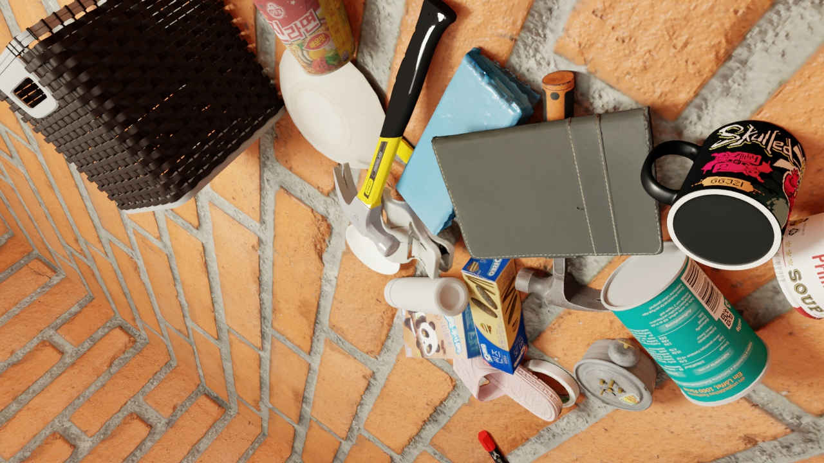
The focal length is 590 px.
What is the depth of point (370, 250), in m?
0.924
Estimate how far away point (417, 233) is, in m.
0.767
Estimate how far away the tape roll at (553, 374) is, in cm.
92.6
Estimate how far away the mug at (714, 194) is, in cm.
49.5
